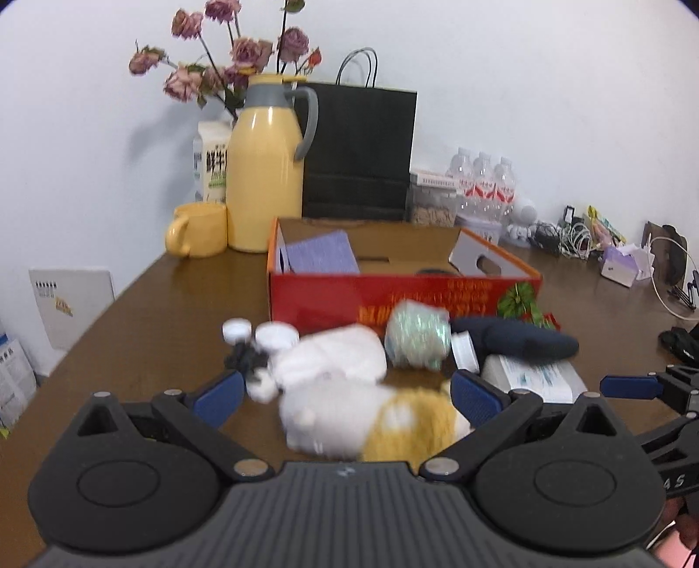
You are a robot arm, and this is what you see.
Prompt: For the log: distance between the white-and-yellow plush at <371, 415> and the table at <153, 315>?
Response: 29.6 cm.

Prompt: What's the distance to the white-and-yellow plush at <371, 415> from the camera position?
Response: 17.6 cm.

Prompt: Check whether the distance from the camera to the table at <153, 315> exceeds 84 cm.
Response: Nope.

